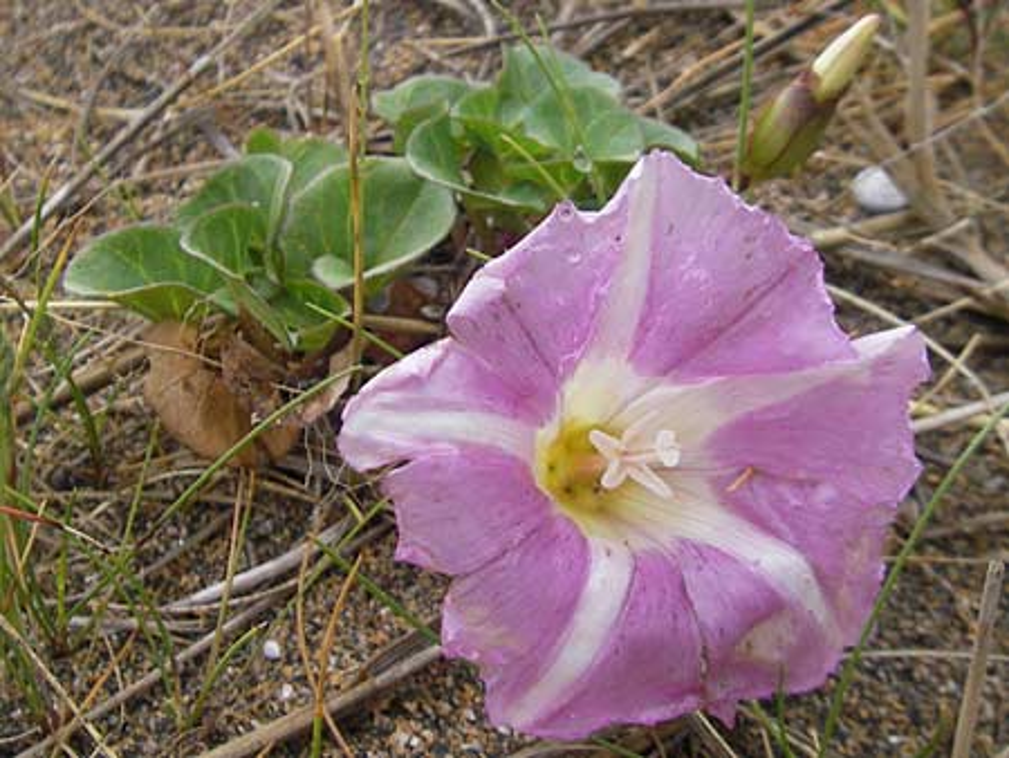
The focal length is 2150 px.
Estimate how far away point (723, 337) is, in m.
0.168
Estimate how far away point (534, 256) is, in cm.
16.0
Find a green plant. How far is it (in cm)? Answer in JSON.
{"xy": [267, 243], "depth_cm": 19.5}
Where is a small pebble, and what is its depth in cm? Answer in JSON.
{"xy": [877, 191], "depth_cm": 23.7}
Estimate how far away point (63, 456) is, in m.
0.202
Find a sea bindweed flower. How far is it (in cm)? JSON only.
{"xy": [644, 463], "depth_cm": 17.1}
